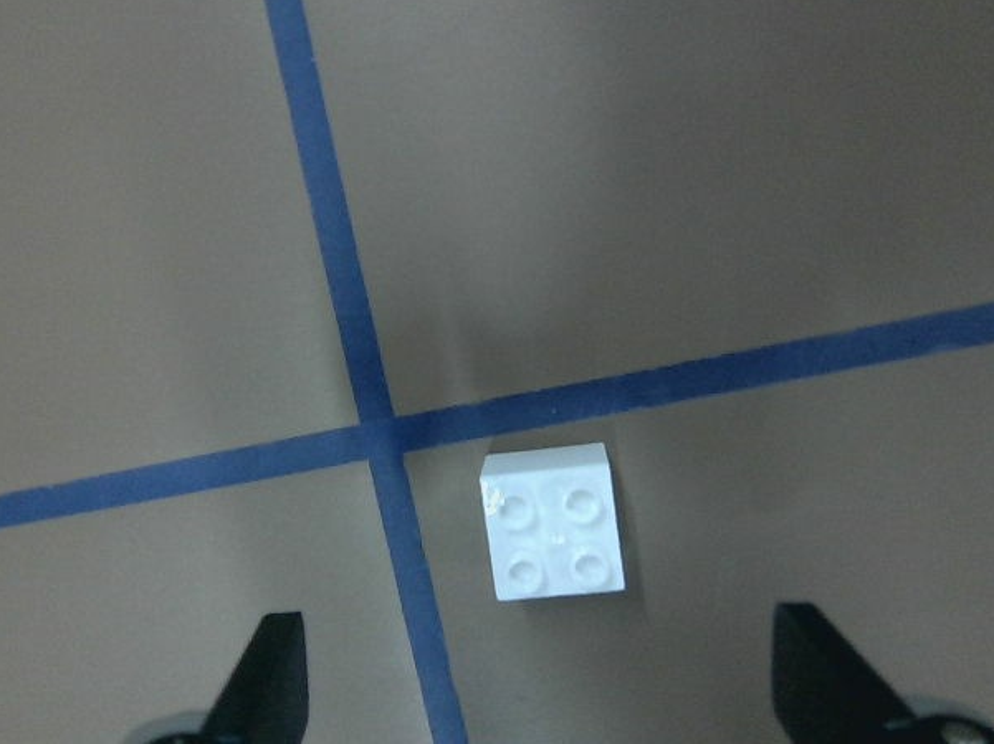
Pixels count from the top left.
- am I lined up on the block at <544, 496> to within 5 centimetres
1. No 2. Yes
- 2. Yes
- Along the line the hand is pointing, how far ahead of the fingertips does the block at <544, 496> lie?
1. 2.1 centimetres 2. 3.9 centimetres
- 1. 2.1 centimetres
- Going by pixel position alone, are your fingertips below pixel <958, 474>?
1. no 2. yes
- 2. yes
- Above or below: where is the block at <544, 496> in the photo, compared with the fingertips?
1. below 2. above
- 2. above
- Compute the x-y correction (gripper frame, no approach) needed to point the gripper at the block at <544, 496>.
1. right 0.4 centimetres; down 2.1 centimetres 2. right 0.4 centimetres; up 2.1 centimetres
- 2. right 0.4 centimetres; up 2.1 centimetres
